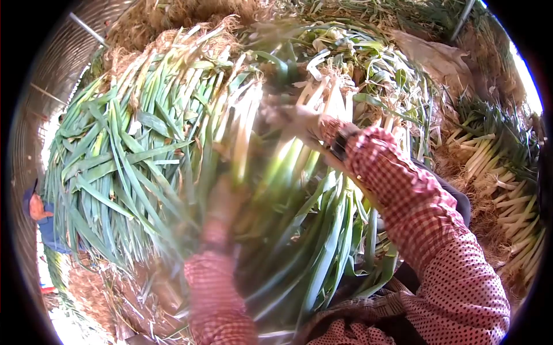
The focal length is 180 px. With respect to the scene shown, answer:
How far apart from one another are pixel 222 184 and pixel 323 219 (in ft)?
0.77

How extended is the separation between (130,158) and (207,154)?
8.99 inches

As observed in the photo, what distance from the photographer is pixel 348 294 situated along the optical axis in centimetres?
34.8

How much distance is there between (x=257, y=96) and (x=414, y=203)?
512 millimetres

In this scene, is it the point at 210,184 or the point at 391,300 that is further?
the point at 210,184

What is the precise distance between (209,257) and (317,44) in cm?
87.0

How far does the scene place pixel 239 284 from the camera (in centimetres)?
35.3

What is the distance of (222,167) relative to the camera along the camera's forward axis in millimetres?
490

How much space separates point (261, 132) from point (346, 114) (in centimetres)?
34.3

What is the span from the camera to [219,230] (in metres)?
0.33

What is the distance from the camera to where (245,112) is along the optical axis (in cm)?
48.7

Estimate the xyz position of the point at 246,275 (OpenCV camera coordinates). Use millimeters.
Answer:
(-81, 209, 357)

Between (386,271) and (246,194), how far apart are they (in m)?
0.38

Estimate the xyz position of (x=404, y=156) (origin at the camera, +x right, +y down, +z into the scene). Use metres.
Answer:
(0.186, -0.042, 0.221)

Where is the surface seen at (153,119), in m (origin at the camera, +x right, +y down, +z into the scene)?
(-0.359, -0.177, 0.370)

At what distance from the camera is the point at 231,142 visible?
19.70 inches

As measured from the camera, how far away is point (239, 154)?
1.426 feet

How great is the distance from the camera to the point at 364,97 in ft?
1.41

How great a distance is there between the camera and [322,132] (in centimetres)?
29.4

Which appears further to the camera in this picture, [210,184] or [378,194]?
[210,184]
